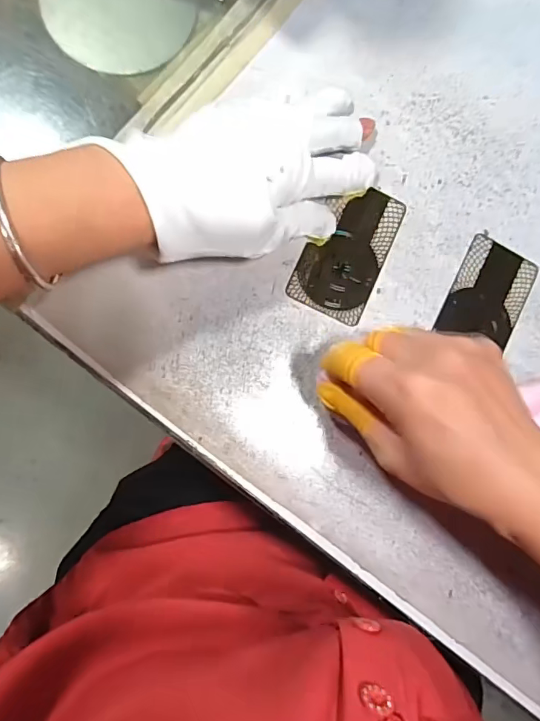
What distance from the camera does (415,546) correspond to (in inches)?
11.29

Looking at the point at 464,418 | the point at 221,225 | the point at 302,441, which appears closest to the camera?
the point at 464,418

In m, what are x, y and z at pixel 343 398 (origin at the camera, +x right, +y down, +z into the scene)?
(0.039, 0.020, 0.250)

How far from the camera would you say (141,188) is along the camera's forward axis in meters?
0.21

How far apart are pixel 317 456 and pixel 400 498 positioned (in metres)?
0.06

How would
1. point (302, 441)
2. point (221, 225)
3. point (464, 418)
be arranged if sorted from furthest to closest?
point (302, 441), point (221, 225), point (464, 418)

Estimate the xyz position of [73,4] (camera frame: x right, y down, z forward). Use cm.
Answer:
(-12.4, -22.4, 30.1)

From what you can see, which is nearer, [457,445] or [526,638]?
[457,445]

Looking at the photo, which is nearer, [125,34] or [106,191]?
[106,191]

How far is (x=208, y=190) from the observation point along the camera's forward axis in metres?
0.23

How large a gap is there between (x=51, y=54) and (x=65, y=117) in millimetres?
45

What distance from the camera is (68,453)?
1.01m

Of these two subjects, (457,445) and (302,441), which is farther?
(302,441)

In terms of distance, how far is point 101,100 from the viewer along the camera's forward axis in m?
0.29

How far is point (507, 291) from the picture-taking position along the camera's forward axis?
12.22 inches

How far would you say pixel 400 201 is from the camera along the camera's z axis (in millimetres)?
304

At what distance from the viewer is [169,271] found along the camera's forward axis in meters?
0.28

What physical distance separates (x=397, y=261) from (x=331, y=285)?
1.85 inches

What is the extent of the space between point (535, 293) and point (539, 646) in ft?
0.72

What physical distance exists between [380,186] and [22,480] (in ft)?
3.16

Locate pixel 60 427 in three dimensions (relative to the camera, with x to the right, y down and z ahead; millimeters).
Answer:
(-442, 142, 1011)

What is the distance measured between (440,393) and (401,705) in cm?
11.7

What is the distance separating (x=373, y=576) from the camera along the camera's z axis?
0.28 meters
